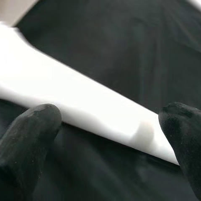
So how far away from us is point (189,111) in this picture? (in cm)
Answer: 8.0 cm.
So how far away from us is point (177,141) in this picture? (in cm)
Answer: 8.3 cm.
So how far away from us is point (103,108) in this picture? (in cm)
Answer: 11.9 cm.
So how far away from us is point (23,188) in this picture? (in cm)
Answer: 6.3 cm.
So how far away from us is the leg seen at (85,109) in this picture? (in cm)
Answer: 11.6 cm.
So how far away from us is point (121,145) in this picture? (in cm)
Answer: 14.5 cm.
